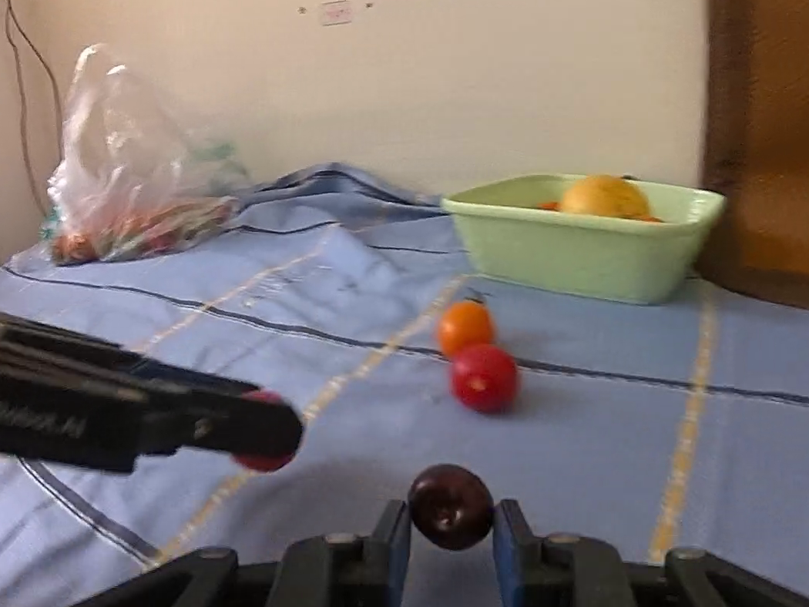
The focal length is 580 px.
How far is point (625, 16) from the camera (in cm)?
38.0
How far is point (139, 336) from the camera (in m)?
0.333
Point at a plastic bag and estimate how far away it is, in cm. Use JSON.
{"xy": [139, 184], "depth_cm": 48.6}
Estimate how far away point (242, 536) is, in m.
0.185
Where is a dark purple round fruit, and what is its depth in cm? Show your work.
Position in the image: (448, 501)
Edges: (419, 474), (483, 539)
Apparent size = √((483 − 419)² + (539 − 474)²) = 91 px
Actual size ≈ 2.2 cm
Distance from the camera = focal length × actual size / apparent size = 580 × 2.2 / 91 = 14.0 cm
